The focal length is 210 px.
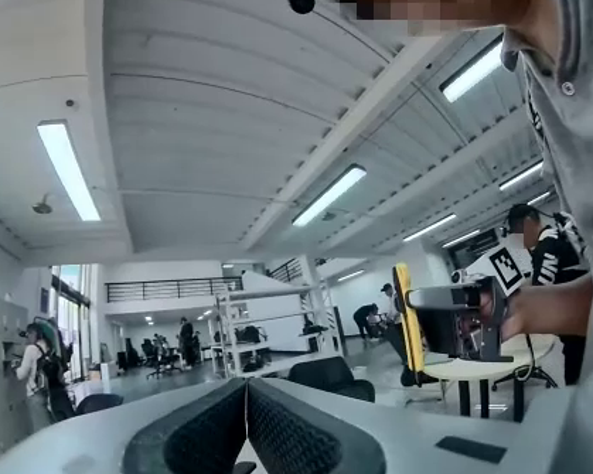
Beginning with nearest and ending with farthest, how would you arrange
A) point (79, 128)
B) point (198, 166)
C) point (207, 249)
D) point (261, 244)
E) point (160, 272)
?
point (79, 128), point (198, 166), point (207, 249), point (261, 244), point (160, 272)

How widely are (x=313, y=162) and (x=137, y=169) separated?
175.5cm

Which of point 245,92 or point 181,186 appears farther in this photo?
point 181,186

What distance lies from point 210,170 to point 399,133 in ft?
6.810

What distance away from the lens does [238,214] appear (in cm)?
303.6

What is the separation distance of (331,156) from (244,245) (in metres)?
2.260

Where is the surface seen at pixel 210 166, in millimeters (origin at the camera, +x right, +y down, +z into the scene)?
(-832, -740, 2060)

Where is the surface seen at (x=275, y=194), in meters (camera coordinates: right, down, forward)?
(-0.264, -0.557, 2.853)

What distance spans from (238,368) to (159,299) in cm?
313.1

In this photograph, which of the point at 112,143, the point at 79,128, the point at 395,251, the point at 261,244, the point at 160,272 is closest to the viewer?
the point at 79,128

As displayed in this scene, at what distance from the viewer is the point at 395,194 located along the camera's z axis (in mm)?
3659

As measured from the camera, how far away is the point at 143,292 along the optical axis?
423.7 centimetres

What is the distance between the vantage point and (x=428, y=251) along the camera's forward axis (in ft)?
16.096

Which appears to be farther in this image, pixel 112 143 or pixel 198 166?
pixel 198 166

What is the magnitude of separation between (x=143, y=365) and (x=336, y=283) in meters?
5.838

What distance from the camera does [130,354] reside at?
13.255 ft

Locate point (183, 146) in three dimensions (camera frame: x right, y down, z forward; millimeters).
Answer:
(-958, -850, 1734)

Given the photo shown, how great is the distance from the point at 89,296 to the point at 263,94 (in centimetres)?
543.7

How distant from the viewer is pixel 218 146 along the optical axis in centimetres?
188.2

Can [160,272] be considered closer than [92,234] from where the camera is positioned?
No

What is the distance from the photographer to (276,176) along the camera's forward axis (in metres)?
2.528

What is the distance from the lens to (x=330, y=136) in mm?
2108

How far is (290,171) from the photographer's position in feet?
8.310
